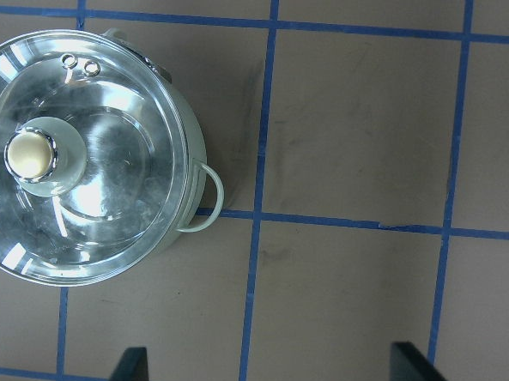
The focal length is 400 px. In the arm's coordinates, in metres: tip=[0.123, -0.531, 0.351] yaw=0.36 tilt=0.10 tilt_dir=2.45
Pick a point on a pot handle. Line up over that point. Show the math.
Pot handle: at (212, 173)
Going straight down, the gripper lands at: (260, 249)
Offset right in the picture ≈ -0.047 m
Offset up in the picture ≈ 0.089 m
Picture right, in the arm's axes = (cos(yaw), sin(yaw)) = (cos(0.36), sin(0.36)) = (0.936, 0.352)
Picture up, in the arm's axes = (-sin(yaw), cos(yaw)) = (-0.352, 0.936)
Move = offset right × picture right + offset up × picture up = -0.047 × (0.936, 0.352) + 0.089 × (-0.352, 0.936) = (-0.075, 0.067) m
Target = tip + move = (0.123, -0.531) + (-0.075, 0.067) = (0.048, -0.464) m
Distance to move = √((-0.075)² + 0.067²) = 0.101 m
Lined up before moving (within 0.02 m)? 0.101 ≥ 0.02, so no
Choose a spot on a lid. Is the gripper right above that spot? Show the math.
Lid: at (75, 160)
Going straight down, the gripper lands at: (260, 249)
Offset right in the picture ≈ -0.159 m
Offset up in the picture ≈ 0.098 m
Picture right, in the arm's axes = (cos(yaw), sin(yaw)) = (cos(0.36), sin(0.36)) = (0.936, 0.352)
Picture up, in the arm's axes = (-sin(yaw), cos(yaw)) = (-0.352, 0.936)
Move = offset right × picture right + offset up × picture up = -0.159 × (0.936, 0.352) + 0.098 × (-0.352, 0.936) = (-0.183, 0.036) m
Target = tip + move = (0.123, -0.531) + (-0.183, 0.036) = (-0.060, -0.495) m
Distance to move = √((-0.183)² + 0.036²) = 0.187 m
Lined up (within 0.02 m)? 0.187 ≥ 0.02, so no
